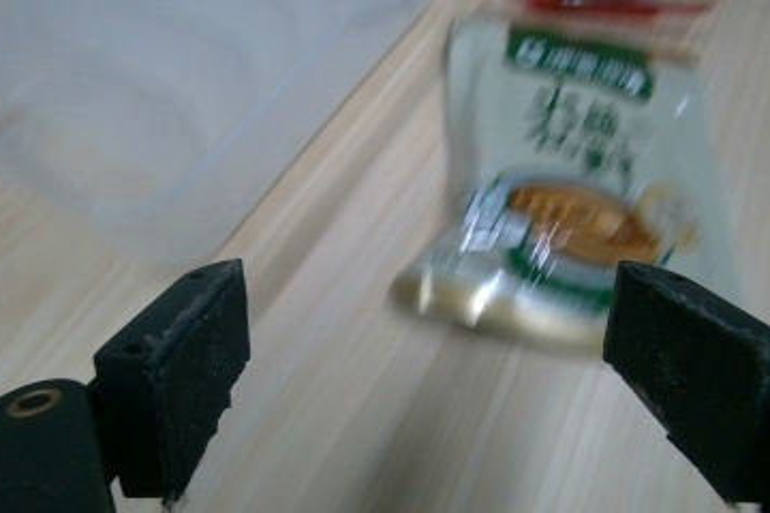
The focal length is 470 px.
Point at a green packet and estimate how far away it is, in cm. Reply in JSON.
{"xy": [584, 167], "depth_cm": 18.6}
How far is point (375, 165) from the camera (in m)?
0.199
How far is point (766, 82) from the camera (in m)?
0.235
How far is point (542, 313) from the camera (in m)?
0.159
